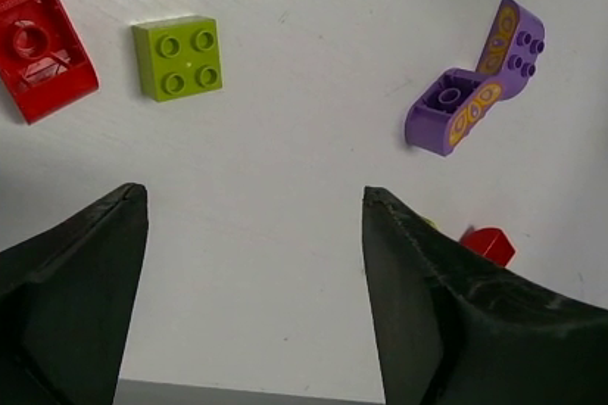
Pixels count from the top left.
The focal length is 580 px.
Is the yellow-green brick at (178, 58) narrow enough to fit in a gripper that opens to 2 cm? No.
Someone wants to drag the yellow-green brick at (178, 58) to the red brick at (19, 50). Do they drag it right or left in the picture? left
